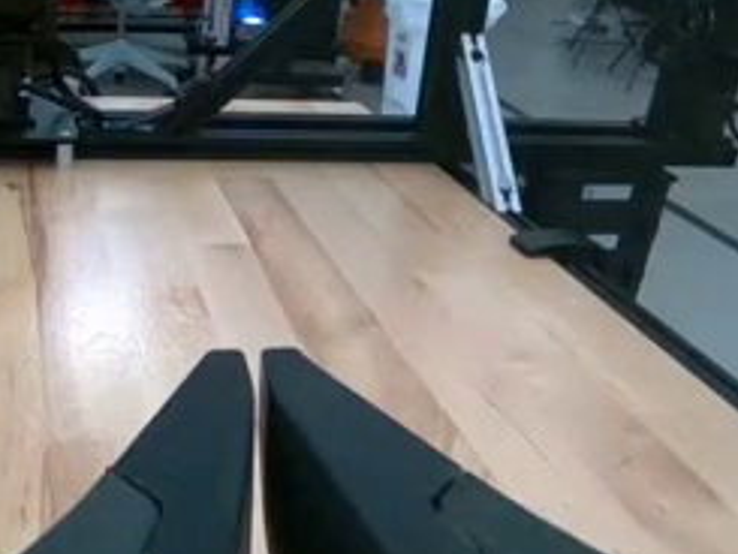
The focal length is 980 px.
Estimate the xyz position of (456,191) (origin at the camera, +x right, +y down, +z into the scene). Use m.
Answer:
(0.062, -0.066, 0.773)

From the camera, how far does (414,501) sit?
0.238ft

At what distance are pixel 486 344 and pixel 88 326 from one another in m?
0.211

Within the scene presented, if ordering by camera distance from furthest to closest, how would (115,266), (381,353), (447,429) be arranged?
1. (115,266)
2. (381,353)
3. (447,429)

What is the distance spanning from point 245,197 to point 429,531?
0.639 meters

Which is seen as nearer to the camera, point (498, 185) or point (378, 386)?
point (378, 386)

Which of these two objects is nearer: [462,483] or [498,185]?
[462,483]

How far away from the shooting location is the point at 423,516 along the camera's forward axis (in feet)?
0.232

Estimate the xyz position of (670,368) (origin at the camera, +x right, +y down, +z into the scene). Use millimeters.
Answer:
(152, 47, 551)

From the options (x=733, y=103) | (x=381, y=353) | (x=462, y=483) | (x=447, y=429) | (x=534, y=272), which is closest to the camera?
(x=462, y=483)

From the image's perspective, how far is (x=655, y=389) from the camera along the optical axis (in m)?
0.527

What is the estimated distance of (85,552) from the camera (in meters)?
0.060

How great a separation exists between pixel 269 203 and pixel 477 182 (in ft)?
0.598

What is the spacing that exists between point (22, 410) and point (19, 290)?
0.119m

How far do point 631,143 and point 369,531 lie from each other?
855 mm

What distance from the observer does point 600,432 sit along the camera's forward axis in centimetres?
47.9

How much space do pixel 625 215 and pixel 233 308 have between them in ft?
1.556

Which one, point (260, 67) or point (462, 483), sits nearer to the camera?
point (462, 483)

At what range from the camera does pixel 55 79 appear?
0.753m

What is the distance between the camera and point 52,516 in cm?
35.6

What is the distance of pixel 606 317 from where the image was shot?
0.601 metres

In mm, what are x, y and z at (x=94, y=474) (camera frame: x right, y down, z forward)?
(-110, 80, 383)

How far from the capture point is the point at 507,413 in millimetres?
479
